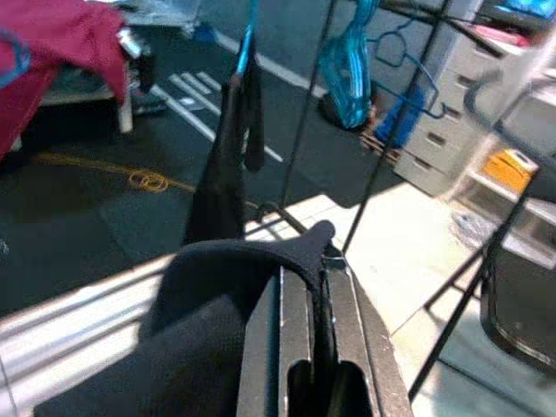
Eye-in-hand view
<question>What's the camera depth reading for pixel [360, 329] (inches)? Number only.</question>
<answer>2.7</answer>
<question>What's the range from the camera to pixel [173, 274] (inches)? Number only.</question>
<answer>4.5</answer>
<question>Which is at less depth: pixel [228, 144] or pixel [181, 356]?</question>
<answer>pixel [181, 356]</answer>
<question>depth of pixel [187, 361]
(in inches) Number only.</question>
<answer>3.5</answer>
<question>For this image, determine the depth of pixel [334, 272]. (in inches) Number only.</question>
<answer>3.3</answer>
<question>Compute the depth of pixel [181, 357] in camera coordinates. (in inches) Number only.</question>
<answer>3.6</answer>
